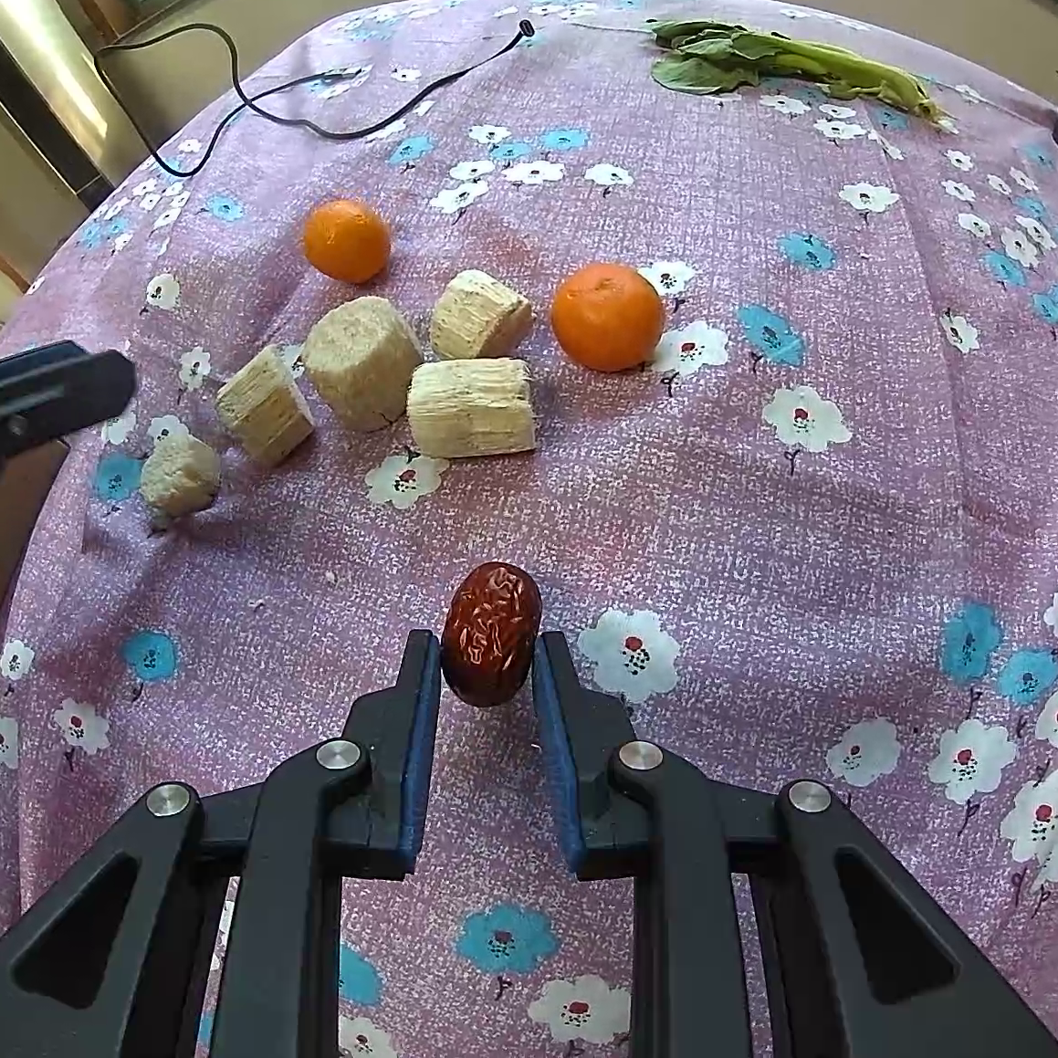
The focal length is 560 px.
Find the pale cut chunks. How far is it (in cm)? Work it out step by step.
Location: (362, 362)
Endpoints: (321, 396), (411, 330)
Apparent span = √((411 - 321)² + (396 - 330)²) = 112 px
Physical span ≈ 3.3 cm
Distance = focal length × physical span / apparent span = 560 × 3.3 / 112 = 16.5 cm
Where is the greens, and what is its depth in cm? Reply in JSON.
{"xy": [780, 66], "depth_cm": 21.2}
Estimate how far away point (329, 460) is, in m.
0.175
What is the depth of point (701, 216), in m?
0.184
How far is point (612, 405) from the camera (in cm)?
15.9
